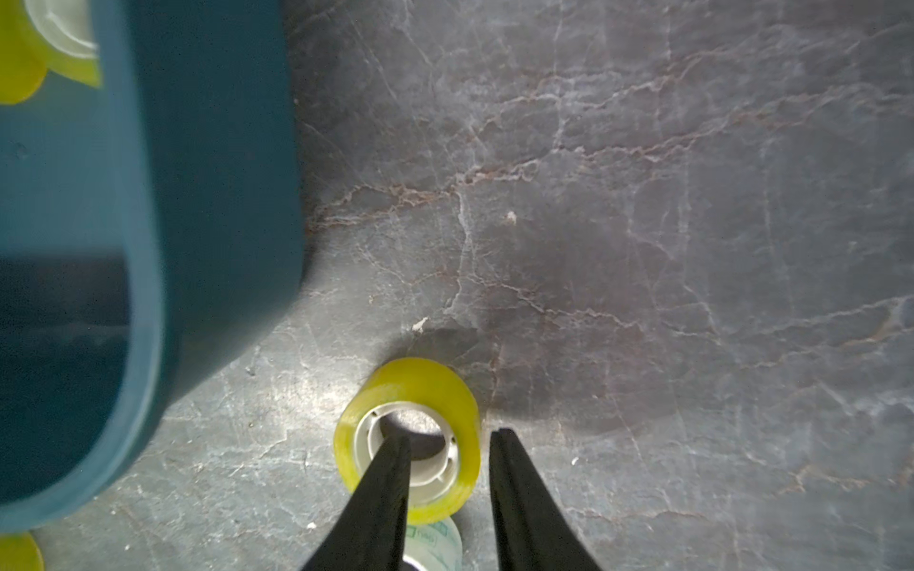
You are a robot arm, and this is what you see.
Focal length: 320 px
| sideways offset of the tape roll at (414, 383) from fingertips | left 0.5 inches |
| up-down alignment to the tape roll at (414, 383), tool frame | up 0.6 inches |
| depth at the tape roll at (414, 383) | 4.0 inches |
